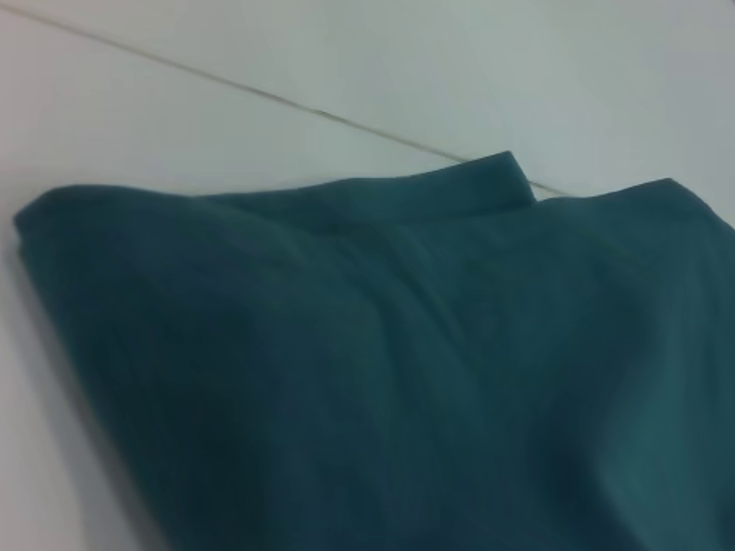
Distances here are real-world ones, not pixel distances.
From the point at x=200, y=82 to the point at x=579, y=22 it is 34.2cm.
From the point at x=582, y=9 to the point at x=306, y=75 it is 30.7cm.
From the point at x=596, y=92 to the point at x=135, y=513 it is 41.0cm.
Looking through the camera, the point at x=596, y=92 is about 54.5cm away.
